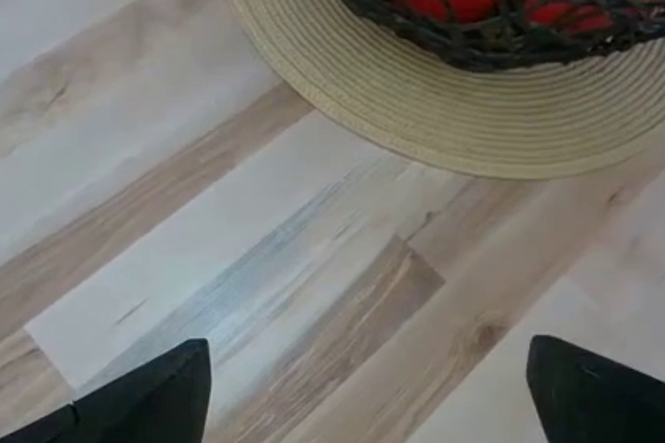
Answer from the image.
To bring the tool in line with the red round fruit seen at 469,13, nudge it right.
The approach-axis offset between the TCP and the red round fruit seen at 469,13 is 20.6 cm.
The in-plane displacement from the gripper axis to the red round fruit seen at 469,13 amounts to 6.6 cm to the right and 9.0 cm up.
